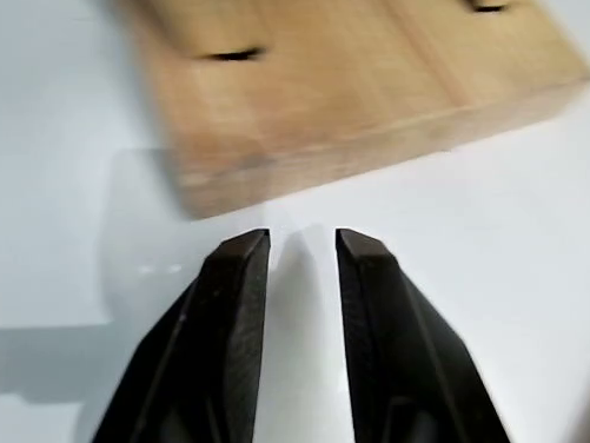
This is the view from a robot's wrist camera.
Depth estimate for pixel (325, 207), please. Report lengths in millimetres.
130 millimetres.
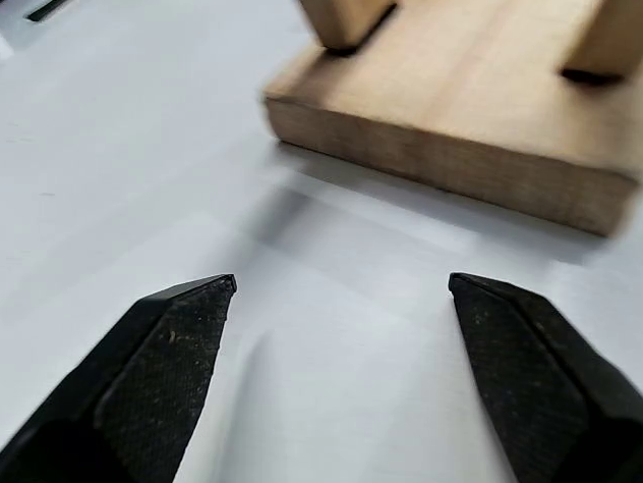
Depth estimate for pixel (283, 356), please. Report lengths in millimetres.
104 millimetres.
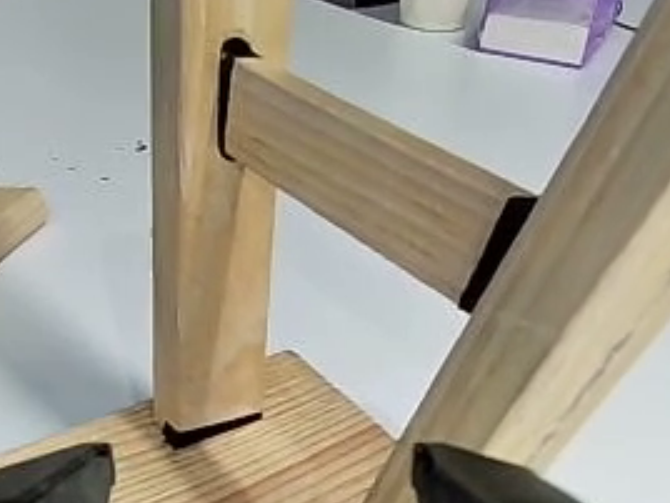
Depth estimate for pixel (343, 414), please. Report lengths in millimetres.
253 millimetres.
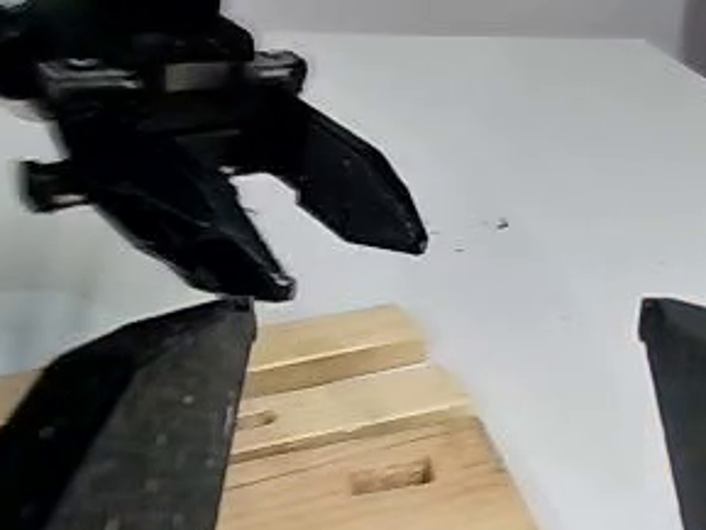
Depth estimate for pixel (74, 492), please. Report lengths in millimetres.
65 millimetres.
